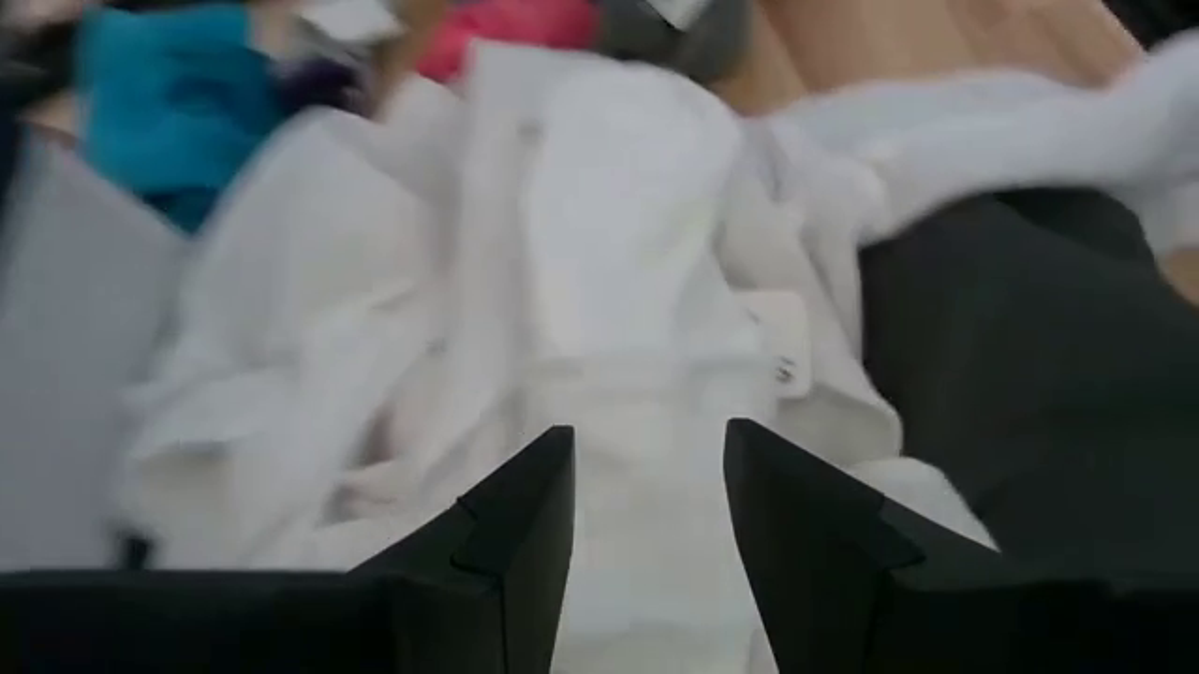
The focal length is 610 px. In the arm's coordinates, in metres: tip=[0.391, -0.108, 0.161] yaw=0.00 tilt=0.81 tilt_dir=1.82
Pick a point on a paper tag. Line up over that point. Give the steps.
Paper tag: pixel (776, 307)
Spot straight below the gripper: (691, 492)
Offset right in the image ≈ 0.027 m
Offset up in the image ≈ 0.061 m
Image right, in the arm's axes = (cos(yaw), sin(yaw)) = (cos(0.00), sin(0.00)) = (1.000, 0.000)
Image up, in the arm's axes = (-sin(yaw), cos(yaw)) = (0.000, 1.000)
Move = offset right × image right + offset up × image up = 0.027 × (1.000, 0.000) + 0.061 × (0.000, 1.000) = (0.027, 0.061) m
Target = tip + move = (0.391, -0.108) + (0.027, 0.061) = (0.418, -0.047) m
Distance to move = √(0.027² + 0.061²) = 0.067 m
Lined up to begin with (within 0.02 m)? 0.067 ≥ 0.02, so no
